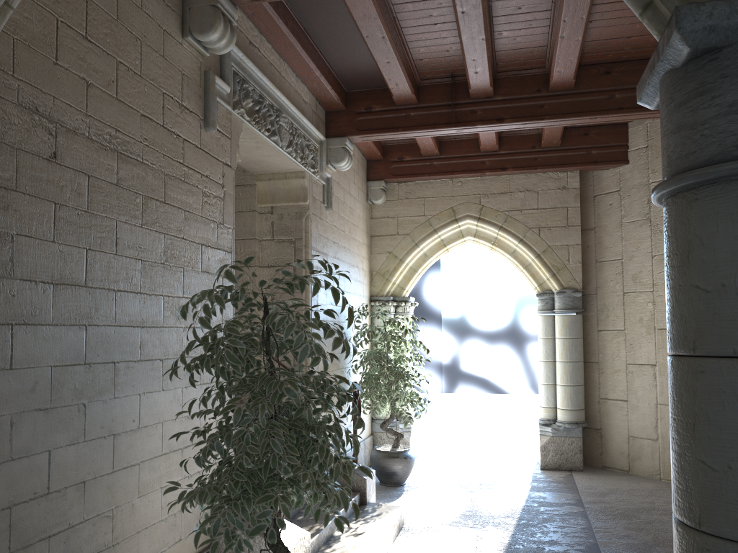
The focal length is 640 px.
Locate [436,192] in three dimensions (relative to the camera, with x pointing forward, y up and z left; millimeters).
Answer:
(6614, 1178, -698)

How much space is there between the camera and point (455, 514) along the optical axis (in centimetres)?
471

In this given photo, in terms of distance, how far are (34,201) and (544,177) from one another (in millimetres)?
5266

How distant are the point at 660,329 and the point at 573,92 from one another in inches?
92.2

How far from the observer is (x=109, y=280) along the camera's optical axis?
2.39m

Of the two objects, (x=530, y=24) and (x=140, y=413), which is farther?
(x=530, y=24)

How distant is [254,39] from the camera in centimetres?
379

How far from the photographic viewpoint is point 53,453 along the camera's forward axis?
2091 mm

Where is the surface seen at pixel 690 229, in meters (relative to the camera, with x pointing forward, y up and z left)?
(0.86, 0.10, -0.44)

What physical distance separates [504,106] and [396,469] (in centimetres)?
312

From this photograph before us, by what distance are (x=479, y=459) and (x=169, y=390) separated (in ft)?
15.3

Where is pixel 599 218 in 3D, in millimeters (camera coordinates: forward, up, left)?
(6343, 872, -2295)

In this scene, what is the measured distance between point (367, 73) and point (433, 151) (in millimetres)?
1670

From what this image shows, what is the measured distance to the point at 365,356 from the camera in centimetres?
586

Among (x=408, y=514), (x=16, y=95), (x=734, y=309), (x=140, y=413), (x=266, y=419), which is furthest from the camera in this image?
(x=408, y=514)

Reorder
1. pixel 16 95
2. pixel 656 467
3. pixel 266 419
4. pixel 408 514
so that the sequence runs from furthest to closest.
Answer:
pixel 656 467 → pixel 408 514 → pixel 266 419 → pixel 16 95

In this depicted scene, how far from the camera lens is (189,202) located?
300 centimetres

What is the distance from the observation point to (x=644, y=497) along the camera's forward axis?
5.16 m

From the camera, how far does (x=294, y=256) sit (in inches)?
188

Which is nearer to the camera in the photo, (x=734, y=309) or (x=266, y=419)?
(x=734, y=309)

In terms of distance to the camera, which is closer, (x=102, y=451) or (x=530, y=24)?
(x=102, y=451)

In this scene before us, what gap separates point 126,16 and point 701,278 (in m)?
2.46

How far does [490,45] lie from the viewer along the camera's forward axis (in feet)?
14.1
